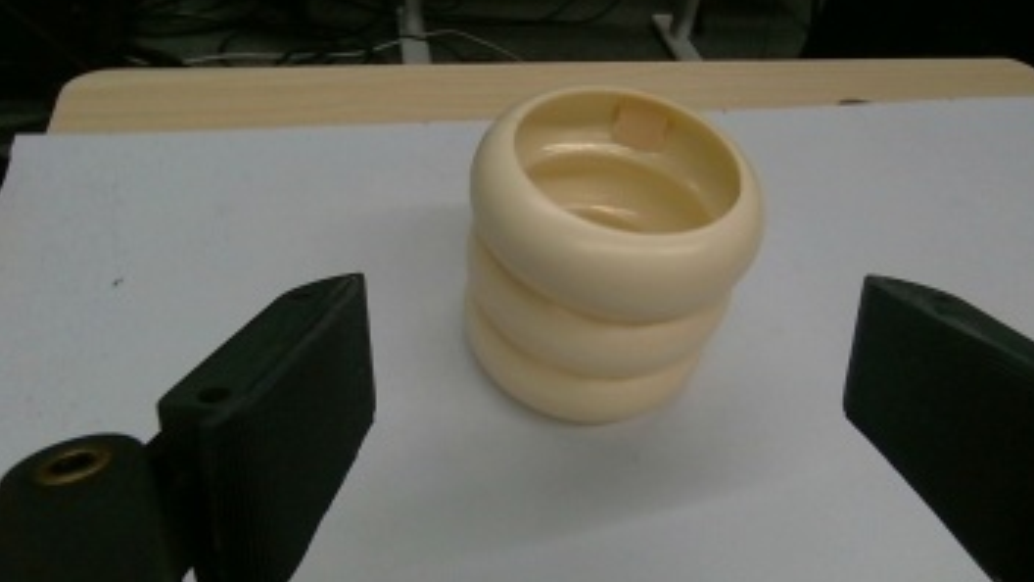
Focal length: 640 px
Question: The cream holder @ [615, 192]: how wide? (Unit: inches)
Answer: about 3.8 inches

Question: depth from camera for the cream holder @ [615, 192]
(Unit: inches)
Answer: about 10.6 inches

